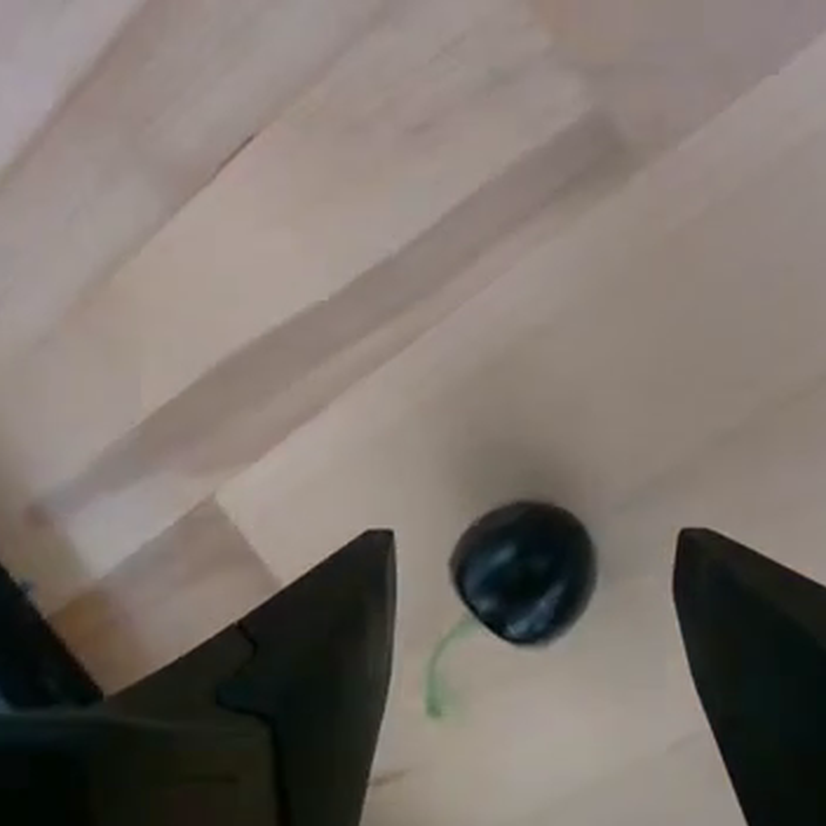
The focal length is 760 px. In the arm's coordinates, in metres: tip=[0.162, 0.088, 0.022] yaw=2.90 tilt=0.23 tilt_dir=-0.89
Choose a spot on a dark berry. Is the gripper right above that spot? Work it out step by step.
Dark berry: at (522, 576)
Going straight down, the gripper lands at: (531, 510)
Error right in the image ≈ -0.001 m
Error up in the image ≈ -0.010 m
Image right, in the arm's axes = (cos(yaw), sin(yaw)) = (cos(2.90), sin(2.90)) = (-0.971, 0.239)
Image up, in the arm's axes = (-sin(yaw), cos(yaw)) = (-0.239, -0.971)
Move = error right · image right + error up · image up = -0.001 · (-0.971, 0.239) + (-0.010) · (-0.239, -0.971) = (0.003, 0.009) m
Goal = tip + move = (0.162, 0.088) + (0.003, 0.009) = (0.165, 0.097) m
Length of the move = √(0.003² + 0.009²) = 0.009 m
Lined up (within 0.02 m)? 0.009 < 0.02, so yes
